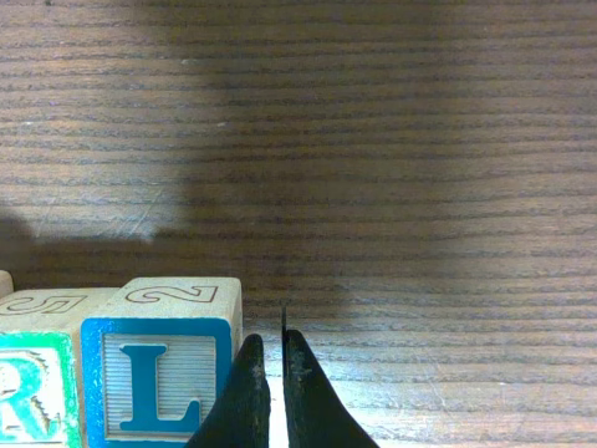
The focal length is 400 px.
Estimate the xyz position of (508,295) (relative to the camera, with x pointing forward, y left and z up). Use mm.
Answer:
(114, -56, -19)

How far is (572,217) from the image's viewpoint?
0.368 ft

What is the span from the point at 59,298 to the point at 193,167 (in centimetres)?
4.7

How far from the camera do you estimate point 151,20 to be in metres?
0.10

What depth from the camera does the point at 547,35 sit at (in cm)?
10.6

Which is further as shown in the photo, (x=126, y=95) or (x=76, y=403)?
(x=126, y=95)

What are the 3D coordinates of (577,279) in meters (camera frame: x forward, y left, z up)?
(0.115, -0.075, -0.015)

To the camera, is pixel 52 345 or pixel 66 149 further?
pixel 66 149

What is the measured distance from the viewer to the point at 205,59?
0.10 metres

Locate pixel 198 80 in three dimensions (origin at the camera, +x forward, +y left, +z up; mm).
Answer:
(100, 25, 36)

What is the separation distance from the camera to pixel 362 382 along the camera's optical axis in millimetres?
114

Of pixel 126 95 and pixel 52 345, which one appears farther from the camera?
pixel 126 95

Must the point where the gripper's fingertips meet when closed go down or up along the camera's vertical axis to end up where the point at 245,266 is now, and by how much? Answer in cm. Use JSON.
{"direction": "up", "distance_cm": 2.3}

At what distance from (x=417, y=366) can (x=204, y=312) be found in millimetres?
66

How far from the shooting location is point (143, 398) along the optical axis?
78mm

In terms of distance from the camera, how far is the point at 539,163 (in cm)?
11.0

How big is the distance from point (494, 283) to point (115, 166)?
105 mm

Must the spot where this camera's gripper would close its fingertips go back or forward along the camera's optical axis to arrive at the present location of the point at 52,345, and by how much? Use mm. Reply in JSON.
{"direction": "back", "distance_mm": 20}

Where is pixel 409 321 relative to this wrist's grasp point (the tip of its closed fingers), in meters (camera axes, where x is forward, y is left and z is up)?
(0.018, -0.038, 0.008)

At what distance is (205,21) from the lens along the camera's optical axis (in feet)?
0.32

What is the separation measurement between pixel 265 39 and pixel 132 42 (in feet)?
0.11

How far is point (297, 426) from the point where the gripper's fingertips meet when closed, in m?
0.03

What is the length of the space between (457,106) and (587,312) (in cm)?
6.7

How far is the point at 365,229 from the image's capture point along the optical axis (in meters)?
0.11

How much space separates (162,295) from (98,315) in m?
0.02
